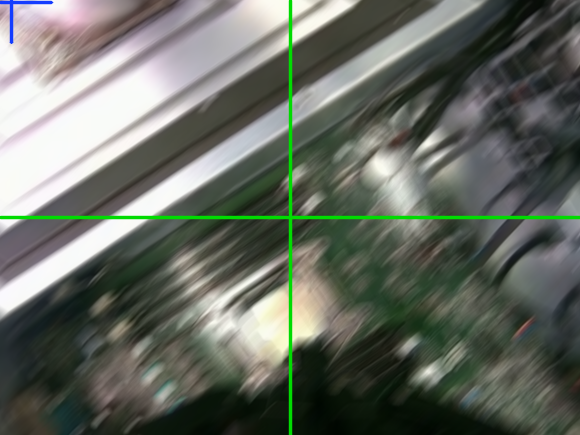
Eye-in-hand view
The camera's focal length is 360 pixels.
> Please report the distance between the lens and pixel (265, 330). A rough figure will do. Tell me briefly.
Somewhere near 10 in.
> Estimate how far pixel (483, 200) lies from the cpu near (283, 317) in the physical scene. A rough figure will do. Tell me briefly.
Around 7 in, point to point.
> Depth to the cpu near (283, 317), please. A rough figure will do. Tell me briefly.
10 in from the camera.
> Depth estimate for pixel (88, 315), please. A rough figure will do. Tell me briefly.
10 in, roughly.
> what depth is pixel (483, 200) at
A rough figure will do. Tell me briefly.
11 in.
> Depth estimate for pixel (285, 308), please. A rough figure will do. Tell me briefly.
10 in or so.
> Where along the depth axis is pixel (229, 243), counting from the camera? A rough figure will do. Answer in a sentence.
It's roughly 10 in from the lens.
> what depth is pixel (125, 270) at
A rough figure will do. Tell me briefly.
Roughly 10 in.
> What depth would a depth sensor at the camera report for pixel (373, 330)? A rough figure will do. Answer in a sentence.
I'd estimate 10 in.
